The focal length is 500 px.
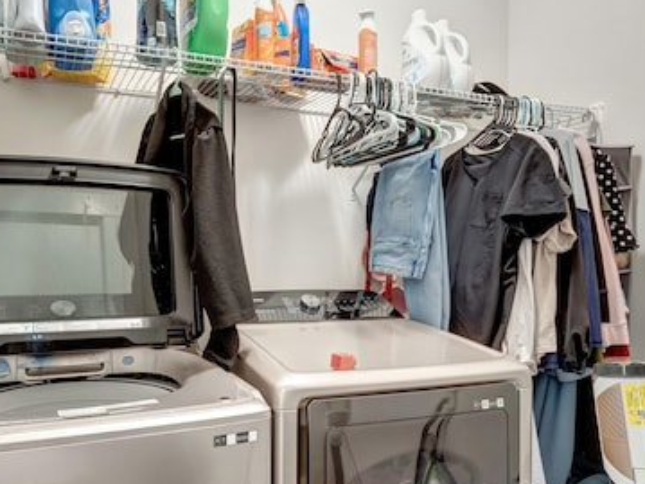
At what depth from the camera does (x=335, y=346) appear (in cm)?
146

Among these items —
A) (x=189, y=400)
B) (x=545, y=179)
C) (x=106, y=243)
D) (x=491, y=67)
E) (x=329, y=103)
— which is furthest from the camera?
(x=491, y=67)

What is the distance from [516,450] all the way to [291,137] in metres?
1.24

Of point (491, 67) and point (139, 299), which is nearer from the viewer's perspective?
point (139, 299)

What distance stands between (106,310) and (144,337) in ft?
0.37

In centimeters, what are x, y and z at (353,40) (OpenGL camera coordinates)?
(10, 80, -207)

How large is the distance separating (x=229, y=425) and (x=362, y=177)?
1266 mm

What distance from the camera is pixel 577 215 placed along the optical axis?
1.68 m

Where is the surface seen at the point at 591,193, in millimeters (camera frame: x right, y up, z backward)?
(819, 147, -1740)

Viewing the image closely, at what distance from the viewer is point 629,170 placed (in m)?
1.98

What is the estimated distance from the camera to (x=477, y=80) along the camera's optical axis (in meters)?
2.40

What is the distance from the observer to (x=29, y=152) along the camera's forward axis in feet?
4.74

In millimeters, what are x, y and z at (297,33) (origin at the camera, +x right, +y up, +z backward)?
(-93, 668, -1643)

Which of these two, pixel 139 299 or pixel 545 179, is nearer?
pixel 139 299

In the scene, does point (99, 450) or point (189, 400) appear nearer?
point (99, 450)

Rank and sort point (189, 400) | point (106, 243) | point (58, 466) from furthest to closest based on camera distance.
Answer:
point (106, 243)
point (189, 400)
point (58, 466)

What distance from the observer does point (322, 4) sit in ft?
6.54

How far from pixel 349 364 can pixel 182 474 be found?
0.47 meters

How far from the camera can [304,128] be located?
1.94 m

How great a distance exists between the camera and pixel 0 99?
4.64 feet

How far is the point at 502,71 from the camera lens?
246 cm

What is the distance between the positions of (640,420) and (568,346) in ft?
3.06

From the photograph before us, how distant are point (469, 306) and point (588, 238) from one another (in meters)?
0.39
